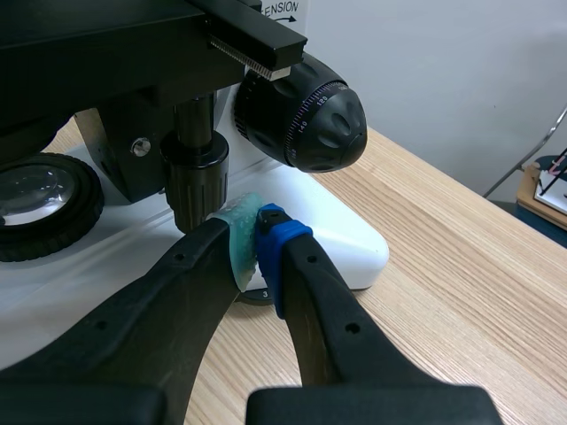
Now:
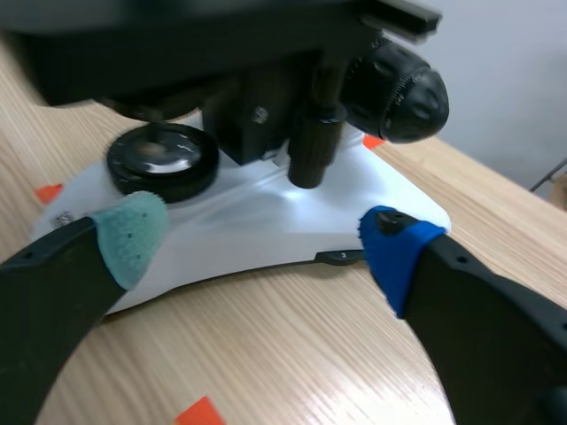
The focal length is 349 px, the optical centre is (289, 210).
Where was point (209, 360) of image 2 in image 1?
out of view
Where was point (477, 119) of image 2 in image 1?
[448, 108]
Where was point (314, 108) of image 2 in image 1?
[184, 147]
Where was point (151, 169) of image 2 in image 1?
[2, 221]
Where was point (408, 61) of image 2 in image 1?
[315, 78]
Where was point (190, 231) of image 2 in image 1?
[60, 290]
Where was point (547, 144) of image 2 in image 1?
[518, 134]
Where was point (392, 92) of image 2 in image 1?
[294, 117]
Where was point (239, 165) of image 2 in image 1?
[130, 201]
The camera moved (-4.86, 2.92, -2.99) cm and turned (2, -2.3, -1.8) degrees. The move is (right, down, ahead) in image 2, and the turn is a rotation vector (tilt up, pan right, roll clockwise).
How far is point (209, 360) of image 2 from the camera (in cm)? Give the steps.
In image 1: out of view, so can't triangulate
Depth ≈ 20.9 cm
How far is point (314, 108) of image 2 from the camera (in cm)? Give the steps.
In image 1: (184, 147)
Lens distortion: small
Without the rotation = (184, 147) rotated by (-2, 2.3, 1.8) degrees = (201, 157)
Shift in x = 201 − 314 = -113 px
Pixels from centre = 201 − 289 = -88 px
Depth = (focal length × move right − pixels from centre × move ahead) ÷ shift = (349 × (-4.86) − (-88) × (-2.99)) ÷ (-113) = (-1696.14 − 263.12) ÷ (-113) = -1959.26 ÷ (-113) = 17.3 cm
